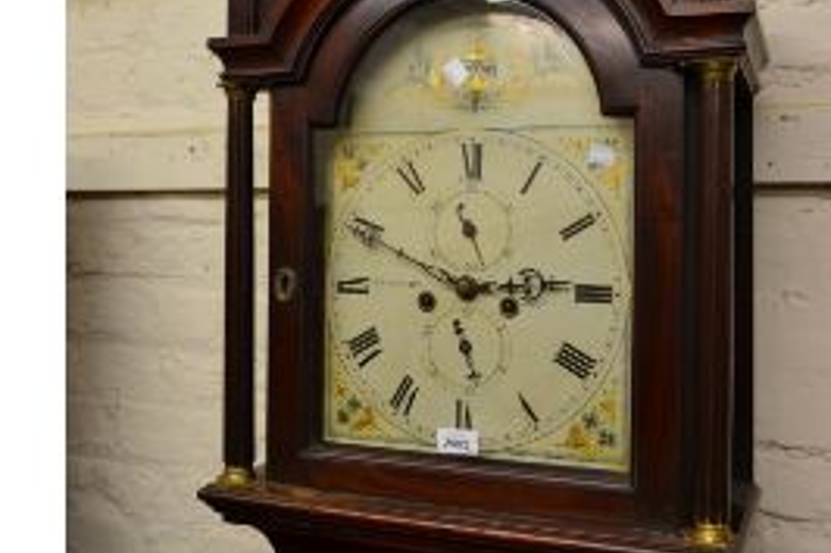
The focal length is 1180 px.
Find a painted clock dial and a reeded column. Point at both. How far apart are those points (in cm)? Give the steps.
Painted clock dial: at (476, 245), depth ≈ 116.4 cm
Reeded column: at (713, 298), depth ≈ 106.0 cm
Gap across the image ≈ 21.8 cm
Depth gap = 116.4 - 106.0 = 10.4 cm
Total distance = √(gap across the image² + depth gap²) = √(21.8² + 10.4²) = 24.2 cm
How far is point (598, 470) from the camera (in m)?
1.112
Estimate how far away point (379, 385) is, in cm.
120.2
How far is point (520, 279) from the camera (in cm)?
114.7
